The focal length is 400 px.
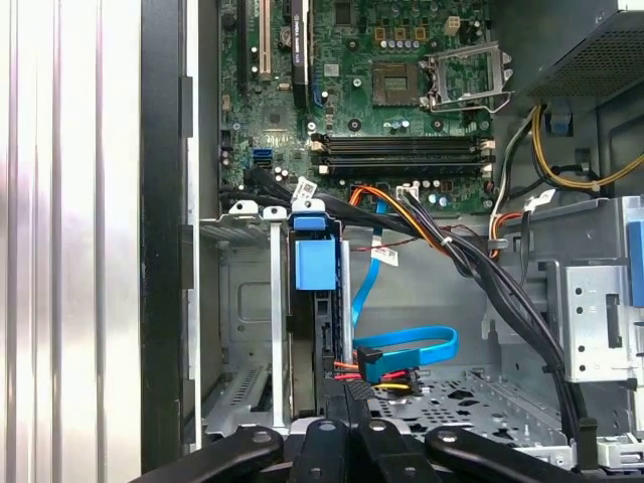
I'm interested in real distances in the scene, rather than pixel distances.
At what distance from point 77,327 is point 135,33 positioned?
148 millimetres

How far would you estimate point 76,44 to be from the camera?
0.647ft

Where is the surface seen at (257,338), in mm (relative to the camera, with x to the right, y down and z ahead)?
(-57, 82, 359)

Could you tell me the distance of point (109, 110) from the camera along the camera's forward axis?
0.195m

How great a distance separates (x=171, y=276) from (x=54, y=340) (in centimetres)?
6.5

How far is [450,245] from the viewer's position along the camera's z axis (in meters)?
0.296

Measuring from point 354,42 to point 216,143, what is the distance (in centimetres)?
15.5

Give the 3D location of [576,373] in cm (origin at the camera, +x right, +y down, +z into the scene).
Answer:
(13.3, 6.6, 20.6)

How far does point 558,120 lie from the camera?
1.223ft

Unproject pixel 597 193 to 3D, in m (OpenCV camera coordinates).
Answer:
(0.252, -0.049, 0.360)

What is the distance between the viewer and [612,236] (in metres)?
0.220

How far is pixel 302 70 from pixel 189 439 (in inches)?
9.72

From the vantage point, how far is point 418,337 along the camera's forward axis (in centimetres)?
24.0

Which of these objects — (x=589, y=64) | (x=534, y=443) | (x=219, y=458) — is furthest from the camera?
(x=589, y=64)

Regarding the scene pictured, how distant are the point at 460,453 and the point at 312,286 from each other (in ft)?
0.379

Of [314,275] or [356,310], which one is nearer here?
[314,275]

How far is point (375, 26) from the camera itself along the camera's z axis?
362 mm

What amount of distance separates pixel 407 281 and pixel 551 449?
19.0cm

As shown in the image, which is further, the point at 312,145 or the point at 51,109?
the point at 312,145

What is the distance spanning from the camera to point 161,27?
0.197 metres

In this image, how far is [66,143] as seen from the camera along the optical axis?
0.195 m

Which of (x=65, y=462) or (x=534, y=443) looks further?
(x=534, y=443)

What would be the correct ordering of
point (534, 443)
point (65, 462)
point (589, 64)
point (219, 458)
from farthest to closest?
1. point (589, 64)
2. point (534, 443)
3. point (65, 462)
4. point (219, 458)
